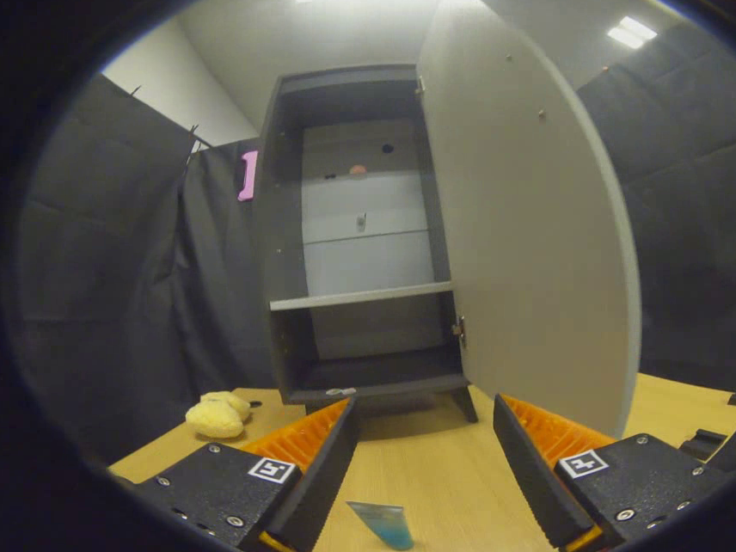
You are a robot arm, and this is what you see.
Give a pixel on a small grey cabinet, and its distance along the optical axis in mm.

(352,244), 760 mm

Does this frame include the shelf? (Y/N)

Y

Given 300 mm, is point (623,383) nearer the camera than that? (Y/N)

Y

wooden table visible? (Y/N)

Y

